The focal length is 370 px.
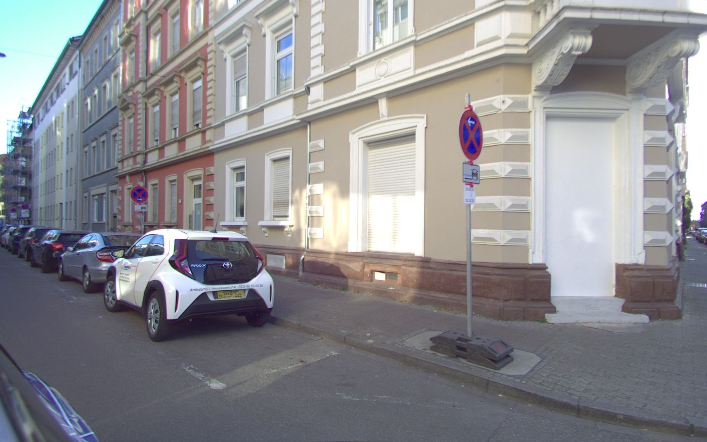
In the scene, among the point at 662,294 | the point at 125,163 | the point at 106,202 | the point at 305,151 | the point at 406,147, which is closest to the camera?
the point at 662,294

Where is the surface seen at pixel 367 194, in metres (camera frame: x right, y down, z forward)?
(0.44, -0.55, 8.30)

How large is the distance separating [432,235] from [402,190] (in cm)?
128

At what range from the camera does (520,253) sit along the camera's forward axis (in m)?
5.93

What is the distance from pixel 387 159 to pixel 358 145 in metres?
0.76

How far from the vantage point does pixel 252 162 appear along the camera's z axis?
11.6 meters

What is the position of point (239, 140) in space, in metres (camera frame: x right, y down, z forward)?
(-3.51, -2.50, 11.90)

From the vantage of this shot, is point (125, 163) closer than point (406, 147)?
No

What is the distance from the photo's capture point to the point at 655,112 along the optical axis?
6036mm

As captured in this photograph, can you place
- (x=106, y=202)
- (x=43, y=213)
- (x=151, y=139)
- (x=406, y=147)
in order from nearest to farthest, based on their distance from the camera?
(x=406, y=147) → (x=151, y=139) → (x=106, y=202) → (x=43, y=213)

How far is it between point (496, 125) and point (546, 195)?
1.38 metres

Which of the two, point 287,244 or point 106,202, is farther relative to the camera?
point 106,202

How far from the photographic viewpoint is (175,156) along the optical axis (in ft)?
50.1

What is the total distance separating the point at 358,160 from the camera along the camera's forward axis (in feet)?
26.9

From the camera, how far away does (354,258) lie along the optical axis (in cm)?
811

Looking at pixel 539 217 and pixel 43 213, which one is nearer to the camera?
pixel 539 217

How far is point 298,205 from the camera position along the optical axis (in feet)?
32.6

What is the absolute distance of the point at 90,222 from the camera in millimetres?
26285

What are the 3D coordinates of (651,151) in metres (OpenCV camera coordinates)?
(4.97, -1.09, 6.01)

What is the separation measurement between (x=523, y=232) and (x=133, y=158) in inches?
772

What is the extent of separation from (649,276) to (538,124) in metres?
2.95

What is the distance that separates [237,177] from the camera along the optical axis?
12846 mm

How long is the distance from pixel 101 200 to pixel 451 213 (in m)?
25.7
